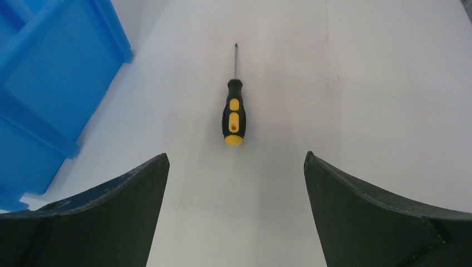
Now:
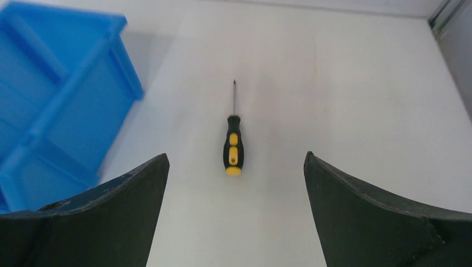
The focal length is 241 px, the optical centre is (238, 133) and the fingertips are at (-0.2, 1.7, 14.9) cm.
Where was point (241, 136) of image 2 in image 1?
[243, 101]
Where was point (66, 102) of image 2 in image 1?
[29, 47]
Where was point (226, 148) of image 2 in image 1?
[226, 115]
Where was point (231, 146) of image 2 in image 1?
[231, 112]
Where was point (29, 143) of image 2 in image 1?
out of view
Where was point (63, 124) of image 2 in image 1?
[28, 76]
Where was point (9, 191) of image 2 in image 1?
out of view
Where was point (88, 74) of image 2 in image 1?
[58, 17]
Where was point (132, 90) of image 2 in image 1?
[119, 51]
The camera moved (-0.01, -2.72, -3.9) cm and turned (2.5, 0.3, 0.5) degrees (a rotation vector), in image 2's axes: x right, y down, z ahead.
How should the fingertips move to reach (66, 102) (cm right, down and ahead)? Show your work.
In image 1: (29, 47)
Lens distortion: small
Corrected for the turn = (29, 47) rotated by (-2.5, -0.3, -0.5) degrees = (29, 60)
Parallax in y = 60 - 102 = -42 px
Pixels from centre = 60 - 133 = -73 px
Depth = (focal length * move down - pixels from centre * move ahead) / parallax = (241 * (-2.72) - (-73) * (-3.9)) / (-42) = (-655.52 - 284.7) / (-42) = -940.22 / (-42) = 22.4 cm
Right of the camera: about -16.2 cm
Down from the camera: about -2.9 cm
Offset = (right, down, depth) - fingertips = (-16.2, -2.9, 22.4) - (-0.2, 1.7, 14.9) = (-16.0, -4.6, 7.5) cm
Between the fingers? no
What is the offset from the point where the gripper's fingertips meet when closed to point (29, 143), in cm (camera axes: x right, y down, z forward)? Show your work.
In image 1: out of view, so can't triangulate
Depth: about 19.4 cm
Right of the camera: about -17.1 cm
Down from the camera: about 0.8 cm
Offset = (right, down, depth) - fingertips = (-17.1, 0.8, 19.4) - (-0.2, 1.7, 14.9) = (-16.9, -0.9, 4.5) cm
Between the fingers? no
